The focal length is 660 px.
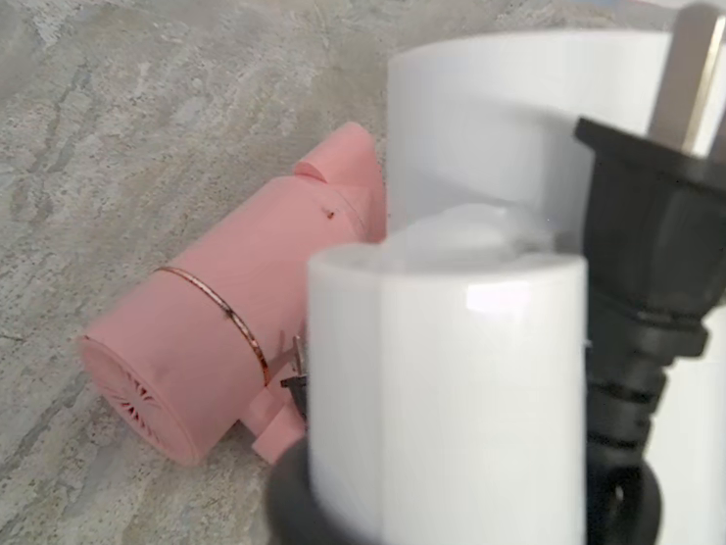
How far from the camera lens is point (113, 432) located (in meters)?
0.310

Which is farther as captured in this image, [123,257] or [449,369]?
[123,257]

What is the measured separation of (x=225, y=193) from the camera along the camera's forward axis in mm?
372

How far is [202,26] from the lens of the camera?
0.417 meters

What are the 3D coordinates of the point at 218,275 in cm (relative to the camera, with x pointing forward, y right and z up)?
(28.0, -5.6, 0.0)

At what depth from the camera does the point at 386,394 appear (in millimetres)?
67

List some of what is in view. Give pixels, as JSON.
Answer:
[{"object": "plug", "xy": [668, 203]}]

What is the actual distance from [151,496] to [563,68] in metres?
0.274

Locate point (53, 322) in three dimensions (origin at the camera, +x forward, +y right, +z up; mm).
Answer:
(322, -135, -19)

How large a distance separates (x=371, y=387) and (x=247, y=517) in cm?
26.1

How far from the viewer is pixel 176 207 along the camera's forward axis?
0.360 m

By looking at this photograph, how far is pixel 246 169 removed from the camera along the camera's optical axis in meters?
0.381

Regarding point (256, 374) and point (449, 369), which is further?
point (256, 374)

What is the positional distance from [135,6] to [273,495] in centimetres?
39.8

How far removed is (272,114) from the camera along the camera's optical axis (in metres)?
0.403

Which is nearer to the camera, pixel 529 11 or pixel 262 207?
pixel 262 207

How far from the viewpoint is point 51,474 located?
11.72 inches

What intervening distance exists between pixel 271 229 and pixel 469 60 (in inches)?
8.66
